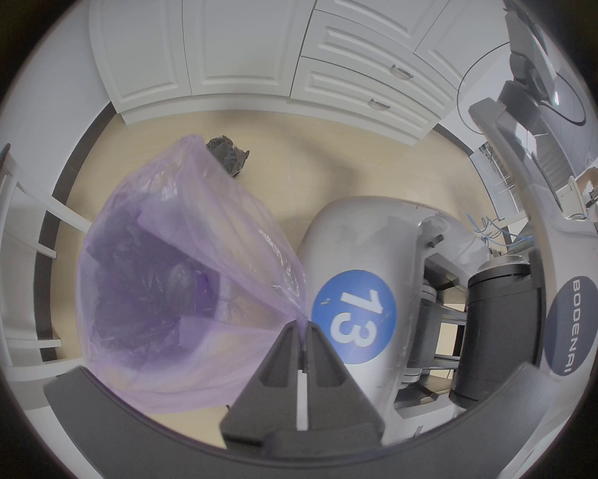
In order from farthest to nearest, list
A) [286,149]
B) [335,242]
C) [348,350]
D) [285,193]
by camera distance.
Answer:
[286,149] → [285,193] → [335,242] → [348,350]

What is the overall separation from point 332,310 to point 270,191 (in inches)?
15.81

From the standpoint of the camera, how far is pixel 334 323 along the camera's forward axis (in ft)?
0.478

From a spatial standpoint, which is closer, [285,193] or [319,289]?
[319,289]

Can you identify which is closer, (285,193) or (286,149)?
(285,193)

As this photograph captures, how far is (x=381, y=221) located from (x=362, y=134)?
0.732m

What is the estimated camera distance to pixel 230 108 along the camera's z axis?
0.545m

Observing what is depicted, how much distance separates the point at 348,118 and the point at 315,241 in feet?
2.518

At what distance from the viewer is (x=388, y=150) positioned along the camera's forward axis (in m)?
0.700

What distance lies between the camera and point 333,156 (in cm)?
58.1

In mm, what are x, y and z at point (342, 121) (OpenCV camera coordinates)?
(212, -581, 659)

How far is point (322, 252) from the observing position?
183mm

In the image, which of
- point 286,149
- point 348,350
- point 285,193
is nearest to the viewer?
point 348,350

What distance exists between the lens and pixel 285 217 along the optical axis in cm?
45.2

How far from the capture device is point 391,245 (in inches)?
7.27

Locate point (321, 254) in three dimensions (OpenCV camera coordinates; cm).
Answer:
(2.6, 1.6, 18.3)

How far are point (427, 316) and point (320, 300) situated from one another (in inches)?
9.09

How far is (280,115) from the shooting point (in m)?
0.599

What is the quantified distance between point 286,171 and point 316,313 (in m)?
0.467

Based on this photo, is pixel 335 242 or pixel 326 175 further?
pixel 326 175

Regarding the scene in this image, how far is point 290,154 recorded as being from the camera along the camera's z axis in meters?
0.533

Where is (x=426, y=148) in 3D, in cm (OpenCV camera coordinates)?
(91.4, -65.5, 86.1)

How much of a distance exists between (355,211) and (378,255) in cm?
6.7
